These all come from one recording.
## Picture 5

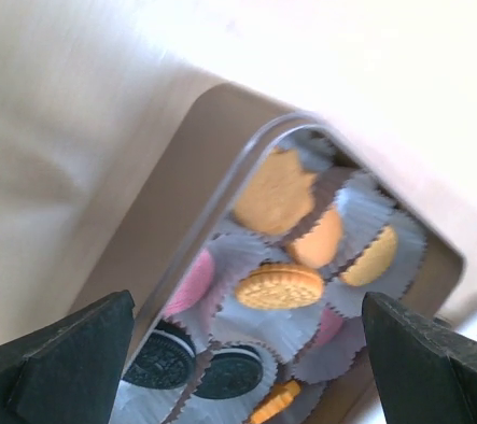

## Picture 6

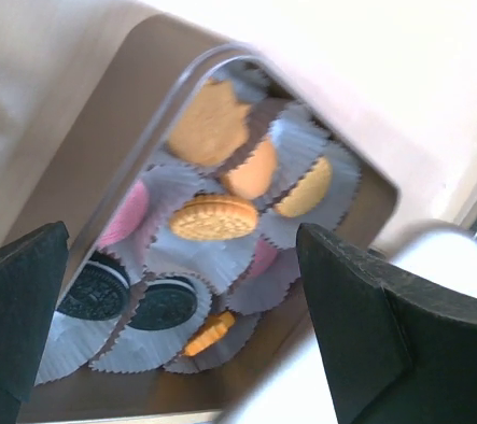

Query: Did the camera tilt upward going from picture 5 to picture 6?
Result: no
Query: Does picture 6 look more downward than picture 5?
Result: yes
